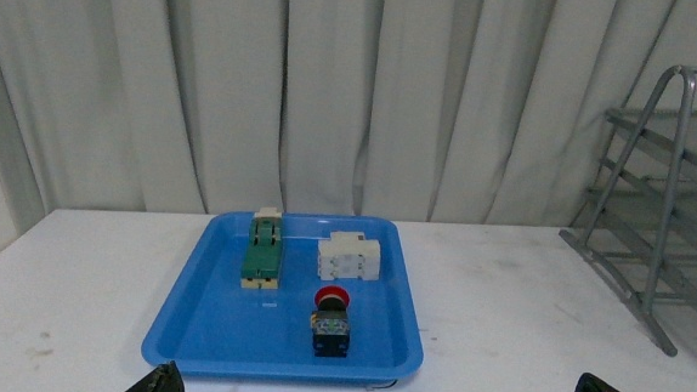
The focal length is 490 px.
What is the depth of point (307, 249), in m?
0.692
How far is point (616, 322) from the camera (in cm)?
57.5
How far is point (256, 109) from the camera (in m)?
0.661
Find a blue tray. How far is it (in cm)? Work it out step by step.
Location: (230, 331)
Edges: (172, 289), (413, 303)
Apparent size = sqrt((413 - 172)^2 + (303 - 289)^2) = 241 px
Real size: about 26.5 cm
Distance = focal length * real size / apparent size = 490 * 26.5 / 241 = 53.9 cm
